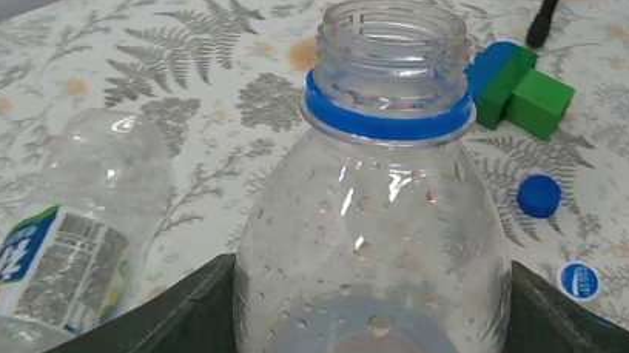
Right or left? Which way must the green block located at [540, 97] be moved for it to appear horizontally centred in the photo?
Left.
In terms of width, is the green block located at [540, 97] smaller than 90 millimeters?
Yes.
